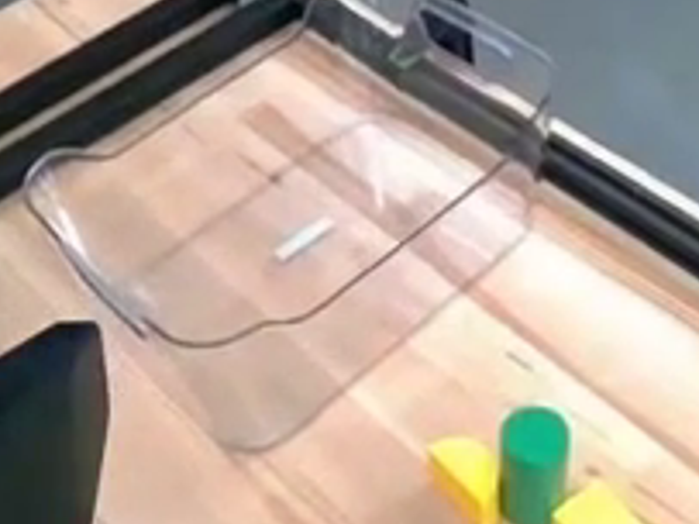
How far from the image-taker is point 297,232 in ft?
2.21

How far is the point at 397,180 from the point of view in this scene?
27.32 inches

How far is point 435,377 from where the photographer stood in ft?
1.96

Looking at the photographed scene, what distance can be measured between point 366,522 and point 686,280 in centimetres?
22.2

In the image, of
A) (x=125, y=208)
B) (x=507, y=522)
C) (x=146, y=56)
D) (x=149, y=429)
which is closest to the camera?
(x=507, y=522)

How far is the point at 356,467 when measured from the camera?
0.57 metres

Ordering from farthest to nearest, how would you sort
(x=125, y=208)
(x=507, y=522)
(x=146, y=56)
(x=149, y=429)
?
(x=146, y=56)
(x=125, y=208)
(x=149, y=429)
(x=507, y=522)

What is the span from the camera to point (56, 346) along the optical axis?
0.10 meters

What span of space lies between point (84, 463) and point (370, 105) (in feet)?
2.15

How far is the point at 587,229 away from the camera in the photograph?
65.1 centimetres

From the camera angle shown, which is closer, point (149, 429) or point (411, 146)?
point (149, 429)

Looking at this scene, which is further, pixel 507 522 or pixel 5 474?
pixel 507 522

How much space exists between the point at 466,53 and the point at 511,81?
42 millimetres

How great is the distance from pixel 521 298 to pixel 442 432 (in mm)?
96

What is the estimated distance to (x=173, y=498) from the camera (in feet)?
1.86

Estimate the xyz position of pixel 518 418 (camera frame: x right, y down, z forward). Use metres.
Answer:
(0.075, 0.069, 0.506)

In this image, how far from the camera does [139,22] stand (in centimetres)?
80.4

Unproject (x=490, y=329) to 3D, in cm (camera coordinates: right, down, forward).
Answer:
(7.6, 3.5, 61.2)

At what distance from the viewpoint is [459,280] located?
635 millimetres

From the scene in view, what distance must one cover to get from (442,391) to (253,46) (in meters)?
0.32

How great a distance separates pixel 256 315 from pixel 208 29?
262mm

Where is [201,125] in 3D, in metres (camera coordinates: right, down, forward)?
(-0.100, -0.092, 0.745)
